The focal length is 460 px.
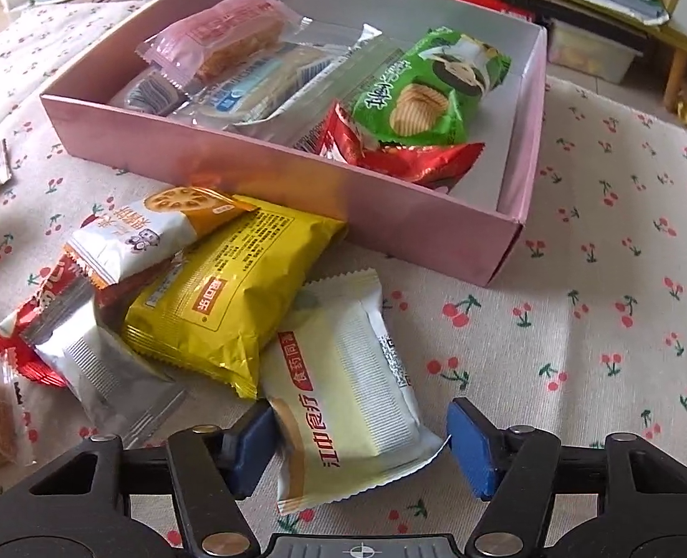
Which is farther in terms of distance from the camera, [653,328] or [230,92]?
[230,92]

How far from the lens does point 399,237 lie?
192 millimetres

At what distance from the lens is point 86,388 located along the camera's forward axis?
14.4cm

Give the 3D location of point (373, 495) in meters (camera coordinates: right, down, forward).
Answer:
(0.010, 0.075, 0.149)

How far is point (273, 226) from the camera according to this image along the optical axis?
184 mm

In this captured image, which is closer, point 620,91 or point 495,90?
point 495,90

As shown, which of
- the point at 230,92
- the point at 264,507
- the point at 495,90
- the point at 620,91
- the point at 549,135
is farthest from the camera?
the point at 620,91

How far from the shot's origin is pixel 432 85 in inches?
8.27

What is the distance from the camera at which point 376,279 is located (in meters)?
0.182

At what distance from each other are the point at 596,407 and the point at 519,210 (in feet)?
0.286

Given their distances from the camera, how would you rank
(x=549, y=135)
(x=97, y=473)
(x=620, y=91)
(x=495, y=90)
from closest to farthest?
1. (x=97, y=473)
2. (x=549, y=135)
3. (x=495, y=90)
4. (x=620, y=91)

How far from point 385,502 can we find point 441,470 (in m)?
0.023

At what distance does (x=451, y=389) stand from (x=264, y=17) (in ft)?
0.775

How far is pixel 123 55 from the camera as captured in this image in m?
0.244

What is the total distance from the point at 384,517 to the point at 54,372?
13.1 cm

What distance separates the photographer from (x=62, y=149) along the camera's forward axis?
24.0cm

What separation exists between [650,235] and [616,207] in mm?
26

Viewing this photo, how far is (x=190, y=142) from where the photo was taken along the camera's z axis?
190mm

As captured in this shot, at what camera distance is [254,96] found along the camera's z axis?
8.91 inches

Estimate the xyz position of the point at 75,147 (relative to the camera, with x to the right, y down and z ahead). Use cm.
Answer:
(-15.2, -7.5, 22.6)

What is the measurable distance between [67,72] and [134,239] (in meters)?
0.138

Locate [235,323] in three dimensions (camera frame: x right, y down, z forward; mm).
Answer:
(-36, 15, 153)

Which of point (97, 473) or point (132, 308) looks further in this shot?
point (132, 308)
